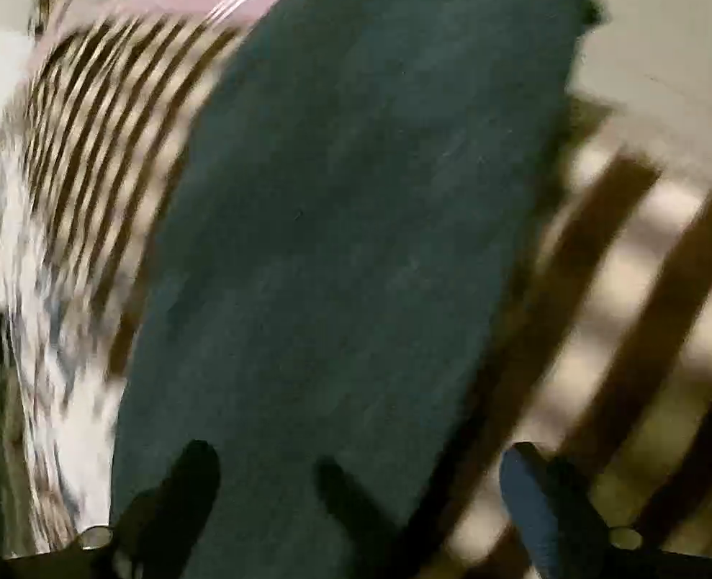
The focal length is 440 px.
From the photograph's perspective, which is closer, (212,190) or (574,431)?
(574,431)

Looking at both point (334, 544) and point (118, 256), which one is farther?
point (118, 256)

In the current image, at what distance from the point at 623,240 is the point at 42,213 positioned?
0.419 metres

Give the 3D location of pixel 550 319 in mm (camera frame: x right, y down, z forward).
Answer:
(48, 7, 103)

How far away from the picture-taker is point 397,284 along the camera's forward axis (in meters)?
0.122

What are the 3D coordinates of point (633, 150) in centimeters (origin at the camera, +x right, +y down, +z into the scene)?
(7.2, -3.8, 9.5)

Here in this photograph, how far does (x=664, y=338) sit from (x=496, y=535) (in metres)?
0.068

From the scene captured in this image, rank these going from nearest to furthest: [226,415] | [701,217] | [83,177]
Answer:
1. [701,217]
2. [226,415]
3. [83,177]

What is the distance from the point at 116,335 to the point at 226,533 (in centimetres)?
12.2

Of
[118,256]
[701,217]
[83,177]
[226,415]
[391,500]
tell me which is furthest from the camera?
[83,177]

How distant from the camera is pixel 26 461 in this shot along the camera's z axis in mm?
353

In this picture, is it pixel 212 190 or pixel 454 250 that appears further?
pixel 212 190

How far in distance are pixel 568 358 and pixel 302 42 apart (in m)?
0.138

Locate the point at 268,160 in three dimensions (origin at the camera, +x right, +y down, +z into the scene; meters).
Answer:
(-0.030, -0.045, 0.148)

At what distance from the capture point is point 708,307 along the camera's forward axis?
0.080 meters

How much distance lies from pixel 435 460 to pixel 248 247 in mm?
93

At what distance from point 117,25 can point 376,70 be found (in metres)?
0.297

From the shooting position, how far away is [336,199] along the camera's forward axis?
0.134 metres

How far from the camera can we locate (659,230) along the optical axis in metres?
0.089

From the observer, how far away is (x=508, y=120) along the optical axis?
0.108 meters

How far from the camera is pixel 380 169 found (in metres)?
0.128

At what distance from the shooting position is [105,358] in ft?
0.717

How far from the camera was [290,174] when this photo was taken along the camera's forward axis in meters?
0.143
